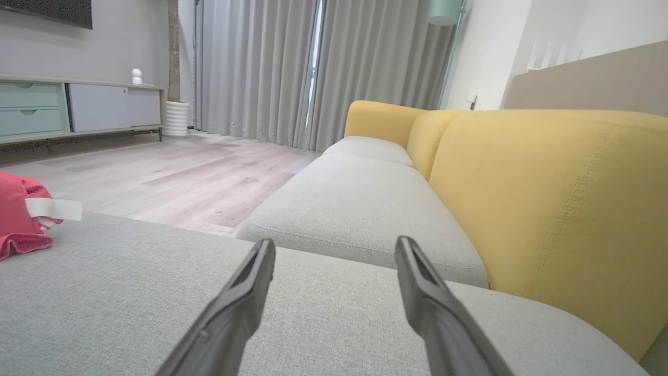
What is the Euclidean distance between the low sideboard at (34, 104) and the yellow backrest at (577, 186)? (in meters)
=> Approx. 2.56 m.
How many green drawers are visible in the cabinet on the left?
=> There are two green drawers visible.
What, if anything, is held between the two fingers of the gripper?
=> Nothing
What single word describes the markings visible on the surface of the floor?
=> Woodgrain
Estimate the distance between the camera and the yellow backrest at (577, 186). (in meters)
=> Approx. 0.50 m.
